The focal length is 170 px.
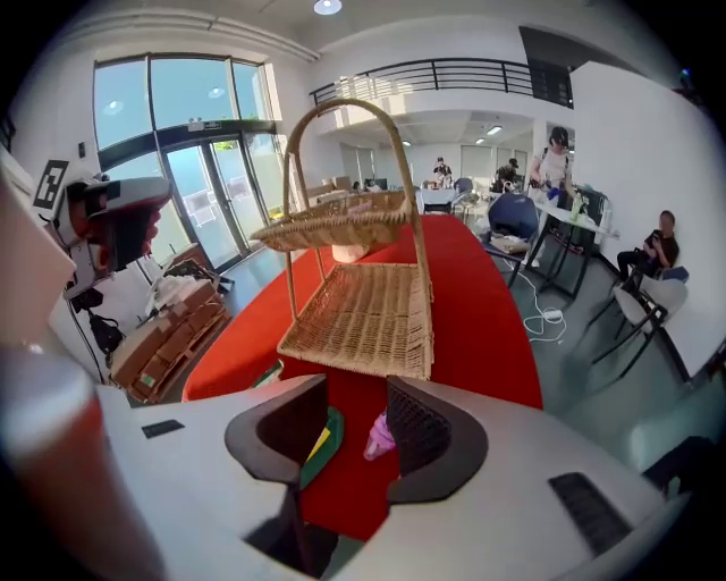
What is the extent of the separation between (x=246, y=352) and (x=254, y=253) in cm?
357.3

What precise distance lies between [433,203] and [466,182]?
126.2 centimetres

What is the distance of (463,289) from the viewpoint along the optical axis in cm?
37.4

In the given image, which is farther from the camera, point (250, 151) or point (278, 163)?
point (278, 163)

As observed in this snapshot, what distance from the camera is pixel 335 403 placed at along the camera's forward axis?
23.4cm

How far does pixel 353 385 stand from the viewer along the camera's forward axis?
0.25 metres

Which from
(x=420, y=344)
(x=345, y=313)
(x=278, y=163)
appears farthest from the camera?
(x=278, y=163)

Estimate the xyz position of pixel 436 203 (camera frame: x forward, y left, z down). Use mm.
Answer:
(2441, -1216, -1424)

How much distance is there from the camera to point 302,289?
18.78 inches

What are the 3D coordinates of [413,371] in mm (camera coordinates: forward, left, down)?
(214, -72, 107)

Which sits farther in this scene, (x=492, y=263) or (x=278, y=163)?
(x=278, y=163)

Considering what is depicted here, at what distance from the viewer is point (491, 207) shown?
3.935 ft

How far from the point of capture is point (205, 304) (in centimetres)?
133.3

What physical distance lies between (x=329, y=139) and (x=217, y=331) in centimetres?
536.7

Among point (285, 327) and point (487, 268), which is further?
point (487, 268)

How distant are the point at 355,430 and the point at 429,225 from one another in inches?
32.40

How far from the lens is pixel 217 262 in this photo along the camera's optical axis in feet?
8.41

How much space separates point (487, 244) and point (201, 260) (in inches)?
138.75

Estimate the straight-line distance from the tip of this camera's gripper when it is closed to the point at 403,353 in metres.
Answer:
0.17

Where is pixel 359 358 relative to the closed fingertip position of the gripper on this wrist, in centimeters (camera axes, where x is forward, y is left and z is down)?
(14.8, -0.5, 4.8)

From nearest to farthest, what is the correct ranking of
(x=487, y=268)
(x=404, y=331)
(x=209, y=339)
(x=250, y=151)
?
(x=404, y=331), (x=487, y=268), (x=209, y=339), (x=250, y=151)

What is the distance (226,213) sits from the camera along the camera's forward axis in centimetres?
249.3

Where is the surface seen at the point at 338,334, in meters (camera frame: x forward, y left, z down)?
(0.300, 0.038, 0.074)

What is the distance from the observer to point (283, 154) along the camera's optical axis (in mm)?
3083

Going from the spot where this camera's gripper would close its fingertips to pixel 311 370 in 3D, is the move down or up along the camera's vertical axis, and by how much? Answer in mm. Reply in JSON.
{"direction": "down", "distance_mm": 82}

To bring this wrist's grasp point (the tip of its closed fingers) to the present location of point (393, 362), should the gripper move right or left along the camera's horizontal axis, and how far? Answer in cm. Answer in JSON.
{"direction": "right", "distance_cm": 5.5}

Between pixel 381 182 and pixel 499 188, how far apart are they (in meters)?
4.41
